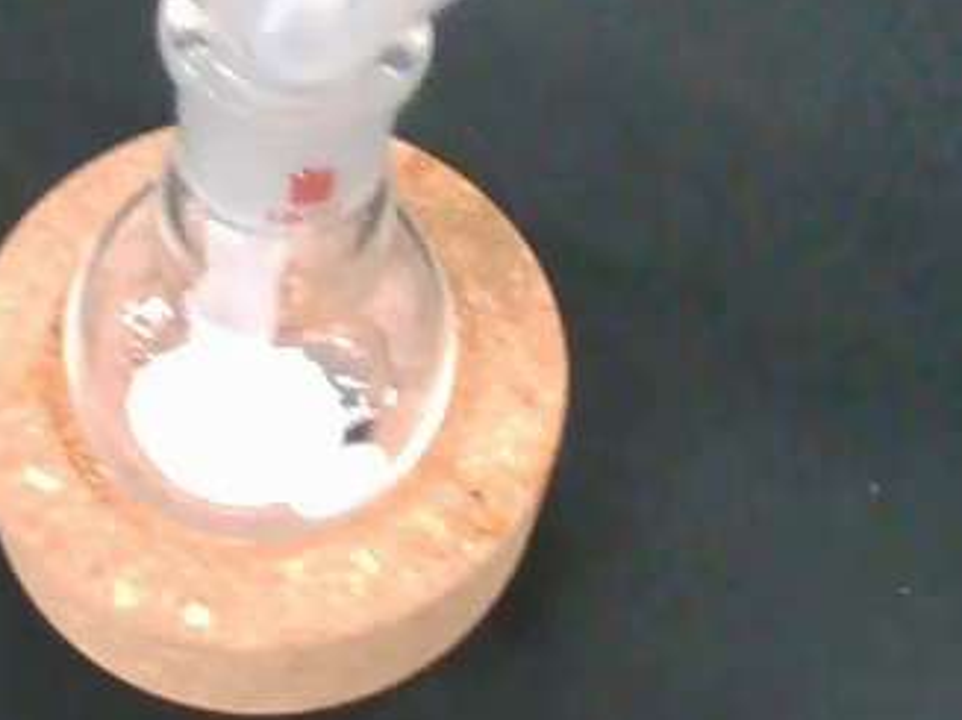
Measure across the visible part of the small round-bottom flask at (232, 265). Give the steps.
True span: about 4.4 cm
Edge pixels: (98, 244), (449, 301)
Span in the image = sqrt((449 - 98)^2 + (301 - 244)^2) = 356 px
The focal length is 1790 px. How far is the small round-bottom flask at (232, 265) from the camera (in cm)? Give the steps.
Distance from the camera = focal length * true span / span in the image = 1790 * 4.4 / 356 = 22.1 cm
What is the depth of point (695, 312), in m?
0.263
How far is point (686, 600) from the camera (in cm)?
24.6
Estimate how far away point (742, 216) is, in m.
0.269
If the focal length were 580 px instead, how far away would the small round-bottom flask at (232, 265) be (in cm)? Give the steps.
Distance from the camera = focal length * true span / span in the image = 580 * 4.4 / 356 = 7.2 cm
